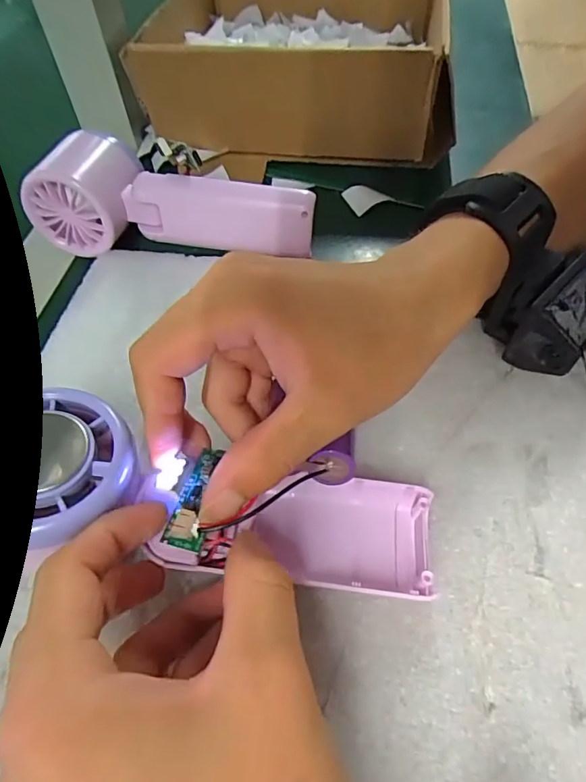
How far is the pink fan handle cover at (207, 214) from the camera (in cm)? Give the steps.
Endpoints: (122, 201), (312, 226)
Physical size ≈ 11.2 cm
Size in the image = √((312 - 122)² + (226 - 201)²) = 192 px
Focal length ≈ 490 px
Distance = focal length × physical size / size in the image = 490 × 11.2 / 192 = 28.6 cm
